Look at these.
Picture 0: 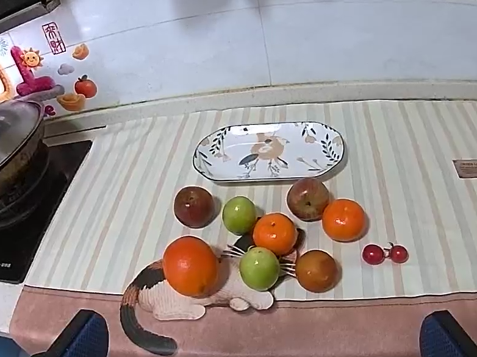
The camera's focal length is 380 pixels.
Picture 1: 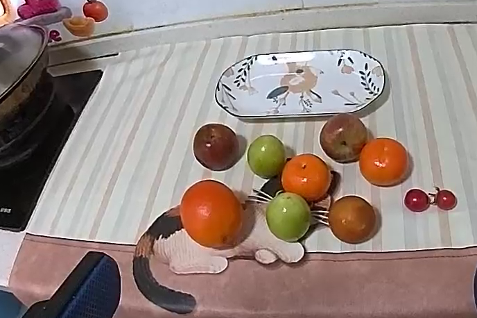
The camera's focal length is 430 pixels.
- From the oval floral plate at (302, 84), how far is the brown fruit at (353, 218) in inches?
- 11.7 inches
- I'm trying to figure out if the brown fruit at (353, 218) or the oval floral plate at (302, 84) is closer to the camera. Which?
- the brown fruit
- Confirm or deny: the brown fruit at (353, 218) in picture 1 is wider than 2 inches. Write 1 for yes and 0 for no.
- 1
